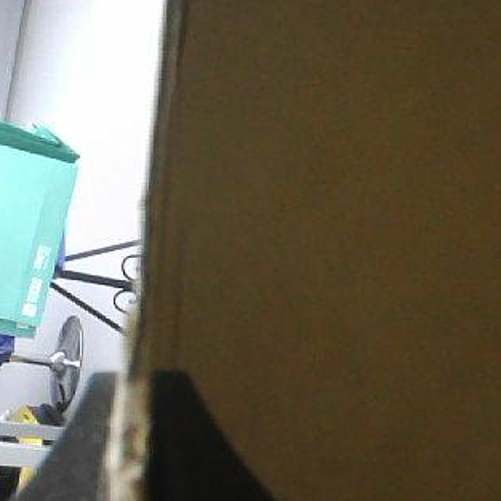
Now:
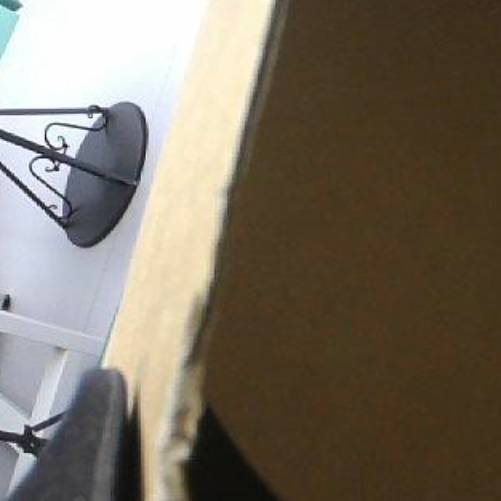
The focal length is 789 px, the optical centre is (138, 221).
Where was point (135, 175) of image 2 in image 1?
hidden
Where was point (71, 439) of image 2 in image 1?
on the gripper
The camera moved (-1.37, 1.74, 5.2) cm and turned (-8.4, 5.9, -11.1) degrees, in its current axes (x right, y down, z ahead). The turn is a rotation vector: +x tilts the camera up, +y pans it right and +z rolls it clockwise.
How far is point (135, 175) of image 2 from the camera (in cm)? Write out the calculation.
Same point in image 1: hidden, so can't triangulate
Depth by eye ≈ 216.7 cm
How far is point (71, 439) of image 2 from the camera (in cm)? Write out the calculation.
Same point in image 1: it moves with the camera, so can't triangulate
Depth by eye ≈ 9.4 cm
